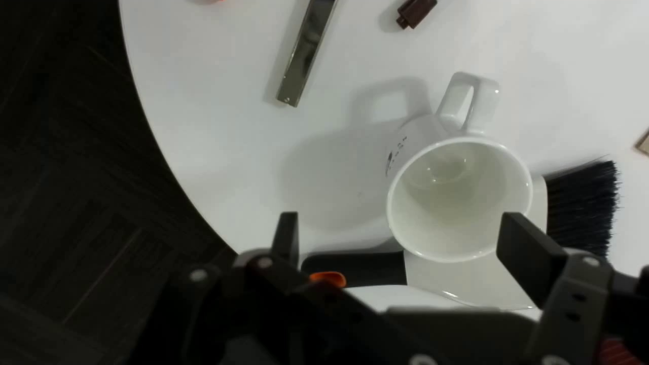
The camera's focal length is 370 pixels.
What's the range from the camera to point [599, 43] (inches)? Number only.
11.1
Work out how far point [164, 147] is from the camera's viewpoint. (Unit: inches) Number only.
12.3
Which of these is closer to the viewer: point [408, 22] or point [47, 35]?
point [408, 22]
